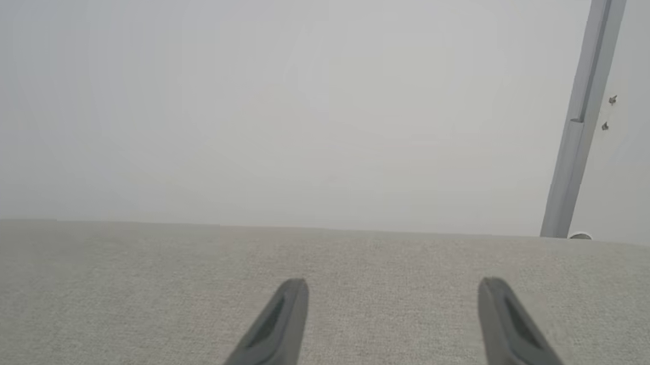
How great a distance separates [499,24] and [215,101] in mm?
388

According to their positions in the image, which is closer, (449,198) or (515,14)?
(515,14)

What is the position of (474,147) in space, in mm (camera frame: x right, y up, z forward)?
(214, 51, 585)

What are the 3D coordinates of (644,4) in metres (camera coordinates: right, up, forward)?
(0.418, 0.237, 0.512)

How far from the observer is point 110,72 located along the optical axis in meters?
0.61

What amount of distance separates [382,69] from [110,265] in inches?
15.24

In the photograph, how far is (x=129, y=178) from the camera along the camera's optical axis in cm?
67.6

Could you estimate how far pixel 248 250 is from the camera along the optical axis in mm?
427

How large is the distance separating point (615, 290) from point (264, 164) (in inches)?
18.67

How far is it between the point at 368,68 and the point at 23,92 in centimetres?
48.4

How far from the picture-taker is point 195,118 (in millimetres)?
625

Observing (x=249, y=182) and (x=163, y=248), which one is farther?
(x=249, y=182)

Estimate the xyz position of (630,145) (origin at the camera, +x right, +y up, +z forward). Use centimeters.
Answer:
(46.2, 5.9, 58.4)

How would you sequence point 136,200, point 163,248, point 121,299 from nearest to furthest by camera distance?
point 121,299 < point 163,248 < point 136,200

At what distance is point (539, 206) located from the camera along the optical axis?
60.5 cm

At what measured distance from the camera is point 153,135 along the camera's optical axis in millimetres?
643

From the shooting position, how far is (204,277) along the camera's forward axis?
1.249ft

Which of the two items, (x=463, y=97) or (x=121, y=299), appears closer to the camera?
(x=121, y=299)

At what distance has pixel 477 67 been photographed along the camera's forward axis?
1.785 feet

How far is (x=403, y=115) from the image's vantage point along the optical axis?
0.58 metres

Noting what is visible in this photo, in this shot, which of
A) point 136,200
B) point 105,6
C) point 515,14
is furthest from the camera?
point 136,200

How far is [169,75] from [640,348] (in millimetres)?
611

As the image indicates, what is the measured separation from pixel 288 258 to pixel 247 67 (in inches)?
11.56
